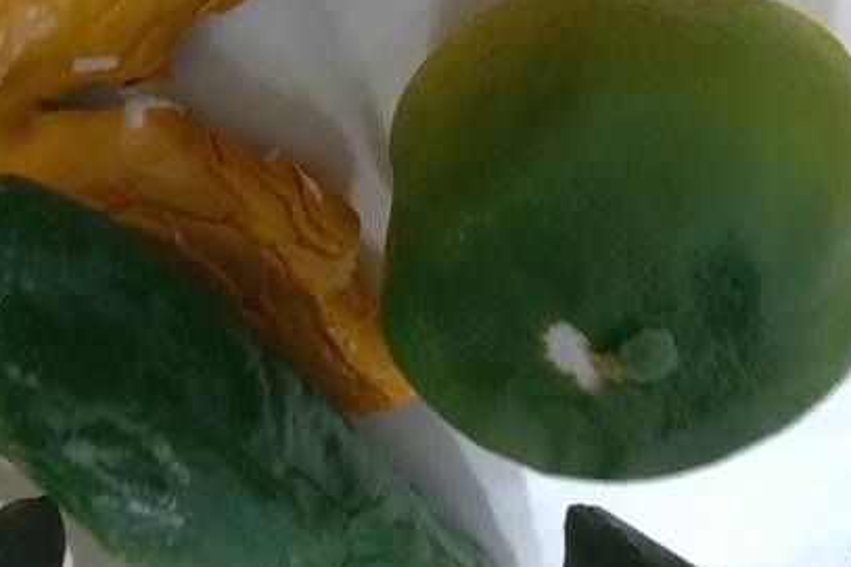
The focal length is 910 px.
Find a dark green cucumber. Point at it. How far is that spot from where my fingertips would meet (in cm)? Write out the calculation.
Where the fingertips would meet: at (310, 515), depth ≈ 14.8 cm
Dark green cucumber: at (86, 356), depth ≈ 12.8 cm
Ahead = object depth - fingertip depth = 12.8 - 14.8 = -2.0 cm
Right of the fingertips ≈ -3.1 cm
Down from the fingertips ≈ -2.6 cm
Total distance = √(ahead² + right² + down²) = √((-2.0)² + (-3.1)² + (-2.6)²) = 4.5 cm
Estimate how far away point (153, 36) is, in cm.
13.3
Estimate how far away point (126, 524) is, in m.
0.137
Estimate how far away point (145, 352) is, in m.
0.130
